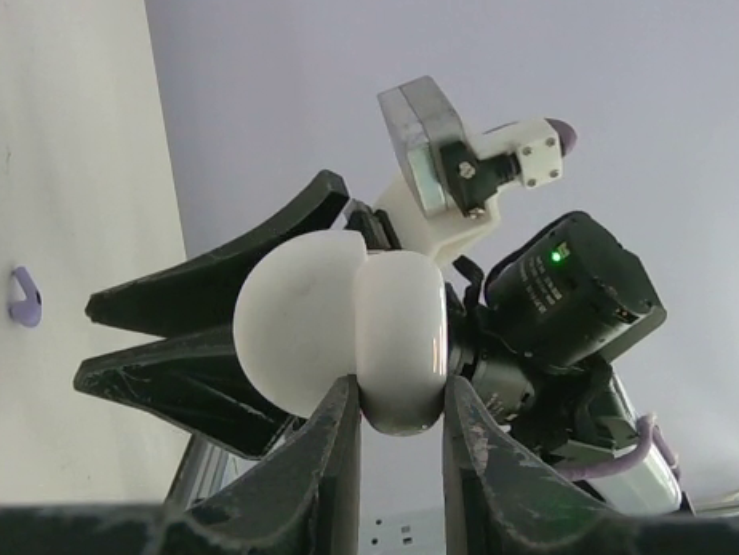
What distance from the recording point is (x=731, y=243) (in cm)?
86.6

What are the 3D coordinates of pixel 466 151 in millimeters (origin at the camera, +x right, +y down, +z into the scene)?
(35, -45, 222)

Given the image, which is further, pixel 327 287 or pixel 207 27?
pixel 207 27

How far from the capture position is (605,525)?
0.109 ft

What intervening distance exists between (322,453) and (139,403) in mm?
177

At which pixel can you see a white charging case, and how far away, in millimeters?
(346, 330), 142 millimeters

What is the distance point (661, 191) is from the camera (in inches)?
32.90

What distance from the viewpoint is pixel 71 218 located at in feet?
1.394

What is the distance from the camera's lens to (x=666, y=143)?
0.818m

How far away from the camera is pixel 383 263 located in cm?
13.5

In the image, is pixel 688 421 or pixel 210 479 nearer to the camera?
pixel 210 479

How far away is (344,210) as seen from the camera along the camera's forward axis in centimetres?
28.2

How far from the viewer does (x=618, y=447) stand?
0.344 meters

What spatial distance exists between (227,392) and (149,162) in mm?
438

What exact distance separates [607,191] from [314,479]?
0.826 meters

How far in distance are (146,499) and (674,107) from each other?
0.771 m

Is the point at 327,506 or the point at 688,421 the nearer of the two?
the point at 327,506

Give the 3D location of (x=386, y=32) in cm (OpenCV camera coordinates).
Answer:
(2.1, -29.1, 75.4)
